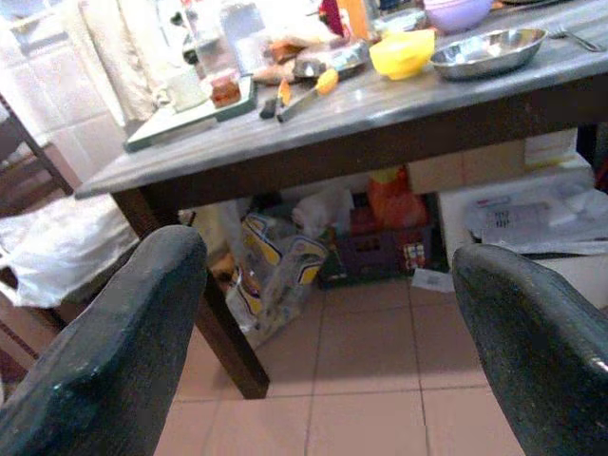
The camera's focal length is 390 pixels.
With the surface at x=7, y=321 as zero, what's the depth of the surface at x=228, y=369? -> Looks like -8.2 inches.
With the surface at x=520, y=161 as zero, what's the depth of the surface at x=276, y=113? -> Looks like -15.4 inches.
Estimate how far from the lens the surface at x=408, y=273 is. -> 49.4 inches from the camera.
